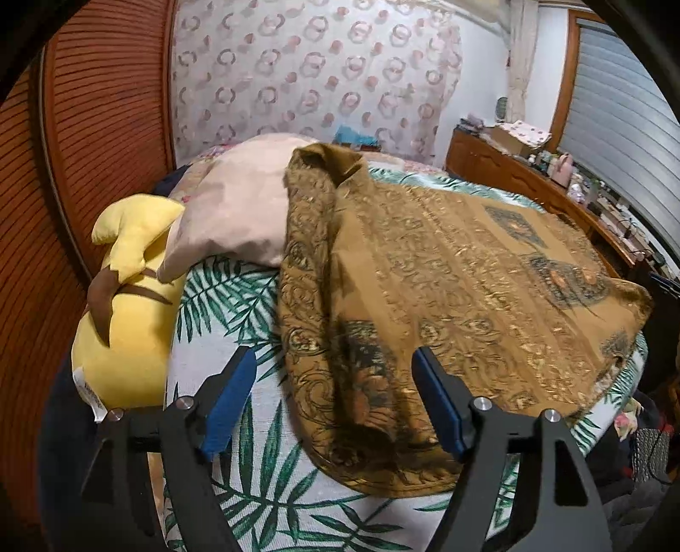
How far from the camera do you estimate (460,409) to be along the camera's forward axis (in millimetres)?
69

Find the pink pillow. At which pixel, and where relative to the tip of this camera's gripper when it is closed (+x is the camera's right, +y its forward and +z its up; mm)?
(238, 212), offset (-79, 73, 95)

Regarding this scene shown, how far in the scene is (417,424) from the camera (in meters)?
0.109

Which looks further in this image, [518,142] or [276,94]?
[276,94]

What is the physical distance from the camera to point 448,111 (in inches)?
65.82

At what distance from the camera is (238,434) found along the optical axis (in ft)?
0.369

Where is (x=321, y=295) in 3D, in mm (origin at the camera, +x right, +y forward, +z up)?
(-8, 168, -6)

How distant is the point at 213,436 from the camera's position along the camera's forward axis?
0.065m

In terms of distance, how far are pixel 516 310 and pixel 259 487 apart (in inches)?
9.07

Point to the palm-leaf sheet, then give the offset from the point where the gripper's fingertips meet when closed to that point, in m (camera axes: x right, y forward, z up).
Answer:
(238, 306), offset (-0.065, 0.041, 0.020)

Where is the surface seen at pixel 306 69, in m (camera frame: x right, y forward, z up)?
(-0.189, 1.370, 1.511)

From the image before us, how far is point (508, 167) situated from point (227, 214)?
1.821 meters

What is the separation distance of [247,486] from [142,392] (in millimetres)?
199

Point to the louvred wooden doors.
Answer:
(102,128)

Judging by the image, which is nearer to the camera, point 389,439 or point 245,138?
point 389,439

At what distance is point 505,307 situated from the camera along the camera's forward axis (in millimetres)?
190

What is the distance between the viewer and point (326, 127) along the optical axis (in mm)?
1713

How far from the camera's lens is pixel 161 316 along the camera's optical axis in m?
0.255

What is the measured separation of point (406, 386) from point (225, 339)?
10.9cm

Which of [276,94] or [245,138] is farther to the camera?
[245,138]
